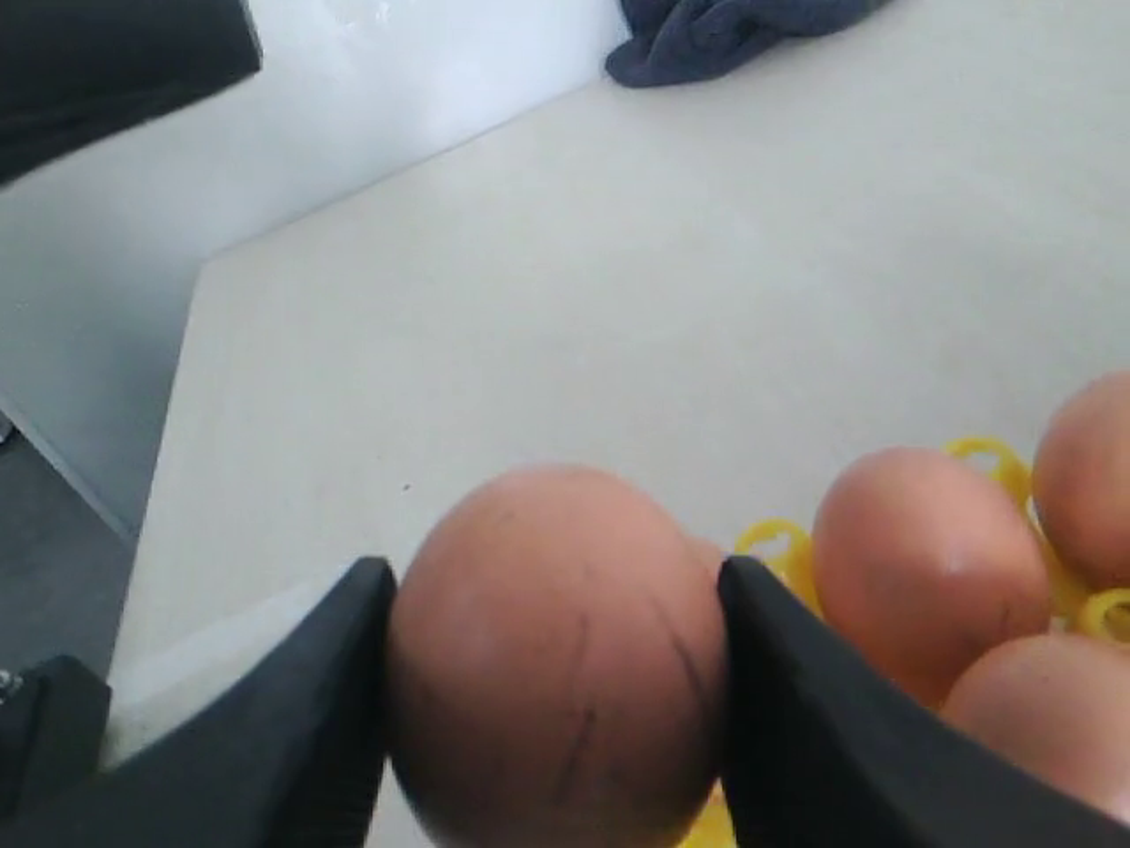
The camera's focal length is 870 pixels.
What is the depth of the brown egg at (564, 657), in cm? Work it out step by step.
True size ≈ 3.7 cm
Opposite edges: (387, 657), (724, 657)
Size in pixels = 724 − 387 = 337 px
Depth = focal length × true size ÷ size in pixels = 870 × 3.7 ÷ 337 = 9.6 cm
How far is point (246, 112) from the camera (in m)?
0.582
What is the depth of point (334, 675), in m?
0.088
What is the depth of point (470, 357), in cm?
39.7
